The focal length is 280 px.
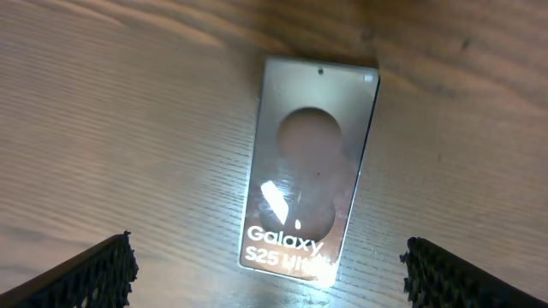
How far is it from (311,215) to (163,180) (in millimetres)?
120

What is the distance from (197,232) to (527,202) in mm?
247

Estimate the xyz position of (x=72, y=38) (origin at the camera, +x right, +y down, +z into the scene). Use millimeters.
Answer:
(-151, -86, 204)

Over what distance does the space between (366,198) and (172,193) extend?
0.152 metres

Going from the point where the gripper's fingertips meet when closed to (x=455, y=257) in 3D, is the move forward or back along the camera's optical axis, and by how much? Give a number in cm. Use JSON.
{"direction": "back", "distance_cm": 1.7}

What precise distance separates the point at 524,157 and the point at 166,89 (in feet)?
0.838

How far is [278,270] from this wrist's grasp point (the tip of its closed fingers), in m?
0.137

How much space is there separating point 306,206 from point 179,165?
103 millimetres

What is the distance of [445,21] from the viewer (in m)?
0.174

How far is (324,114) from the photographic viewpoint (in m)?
0.187

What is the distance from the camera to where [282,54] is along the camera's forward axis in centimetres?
18.9

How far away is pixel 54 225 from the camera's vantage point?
246 millimetres

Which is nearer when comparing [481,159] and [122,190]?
[481,159]

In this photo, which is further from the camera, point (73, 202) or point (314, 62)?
point (73, 202)

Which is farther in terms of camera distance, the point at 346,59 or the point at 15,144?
the point at 15,144

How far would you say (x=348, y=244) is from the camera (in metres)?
0.218

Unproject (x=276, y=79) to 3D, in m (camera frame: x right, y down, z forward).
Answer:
(0.000, -0.050, 0.185)

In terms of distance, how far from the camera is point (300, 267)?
21.6cm

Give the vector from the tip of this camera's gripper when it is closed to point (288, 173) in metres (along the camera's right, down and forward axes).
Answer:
(0.009, -0.020, 0.104)

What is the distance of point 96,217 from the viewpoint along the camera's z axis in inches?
9.39

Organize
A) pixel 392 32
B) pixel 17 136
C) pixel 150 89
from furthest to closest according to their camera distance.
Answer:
pixel 17 136
pixel 150 89
pixel 392 32

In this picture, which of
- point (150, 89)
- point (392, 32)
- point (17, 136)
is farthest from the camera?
point (17, 136)

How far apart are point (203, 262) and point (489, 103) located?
0.245 meters

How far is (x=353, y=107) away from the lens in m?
0.183

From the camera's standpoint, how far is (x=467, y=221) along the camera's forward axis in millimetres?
202

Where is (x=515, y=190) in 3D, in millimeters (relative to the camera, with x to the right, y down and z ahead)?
(167, 25, 193)

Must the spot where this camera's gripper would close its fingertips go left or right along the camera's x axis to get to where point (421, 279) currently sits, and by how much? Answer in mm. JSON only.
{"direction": "right", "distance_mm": 48}
